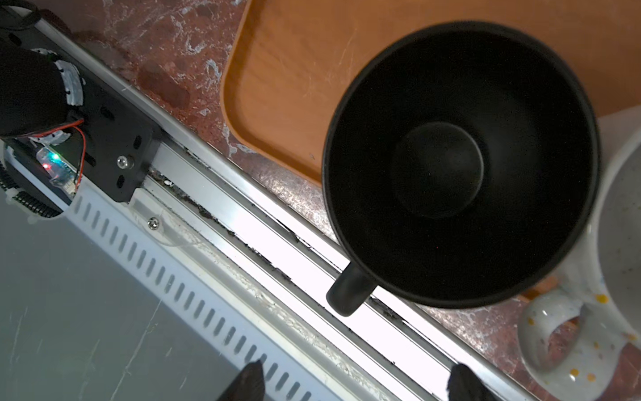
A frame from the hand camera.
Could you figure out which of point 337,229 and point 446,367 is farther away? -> I think point 446,367.
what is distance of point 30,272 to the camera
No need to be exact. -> It's roughly 0.32 m from the lens.
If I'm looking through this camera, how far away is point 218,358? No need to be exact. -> That's 0.26 m.
